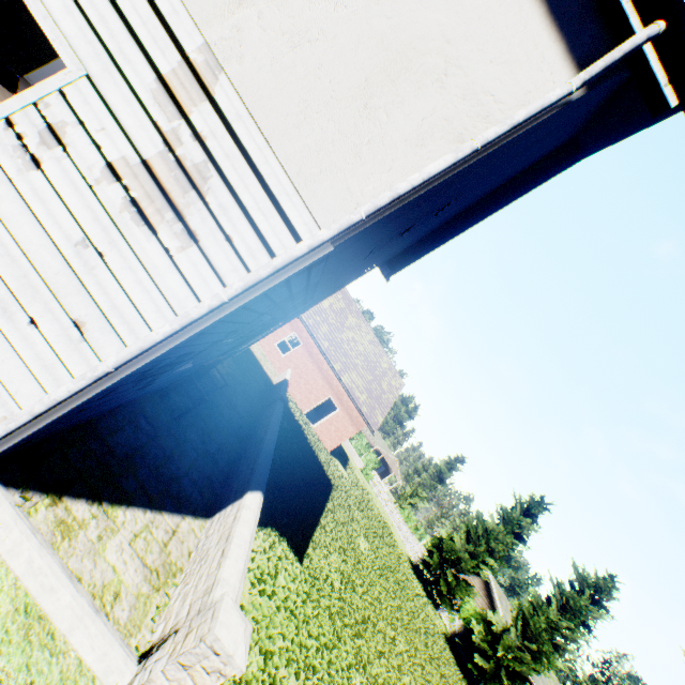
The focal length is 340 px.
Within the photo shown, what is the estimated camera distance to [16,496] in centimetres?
302

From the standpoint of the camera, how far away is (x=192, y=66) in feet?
9.00

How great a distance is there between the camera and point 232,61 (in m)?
2.78

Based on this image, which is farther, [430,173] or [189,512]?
[189,512]

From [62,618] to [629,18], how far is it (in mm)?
6949

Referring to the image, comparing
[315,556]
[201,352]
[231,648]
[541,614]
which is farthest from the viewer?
[541,614]

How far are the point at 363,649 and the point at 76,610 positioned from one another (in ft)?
26.7

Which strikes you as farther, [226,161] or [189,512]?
[189,512]

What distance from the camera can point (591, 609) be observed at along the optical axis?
1992 cm

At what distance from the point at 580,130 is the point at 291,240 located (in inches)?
318

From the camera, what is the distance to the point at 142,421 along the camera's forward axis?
5.43 meters

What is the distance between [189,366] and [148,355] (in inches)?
118

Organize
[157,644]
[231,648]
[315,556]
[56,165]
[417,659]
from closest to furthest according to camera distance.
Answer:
[56,165] < [231,648] < [157,644] < [315,556] < [417,659]

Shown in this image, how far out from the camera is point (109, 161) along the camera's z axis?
270 cm

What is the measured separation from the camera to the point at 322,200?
114 inches

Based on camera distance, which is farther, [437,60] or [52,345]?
[437,60]

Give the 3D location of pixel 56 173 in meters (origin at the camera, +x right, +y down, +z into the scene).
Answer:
(-2.22, -1.31, 2.66)

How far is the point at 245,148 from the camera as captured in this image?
282cm

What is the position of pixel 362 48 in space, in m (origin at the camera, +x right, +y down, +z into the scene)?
(0.17, -2.48, 2.89)

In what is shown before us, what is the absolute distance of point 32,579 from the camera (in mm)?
2727

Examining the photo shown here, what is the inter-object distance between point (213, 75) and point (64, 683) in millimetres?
4822

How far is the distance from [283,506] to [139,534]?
5.42m

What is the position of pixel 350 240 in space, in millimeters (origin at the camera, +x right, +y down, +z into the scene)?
(73, -933, 3125)
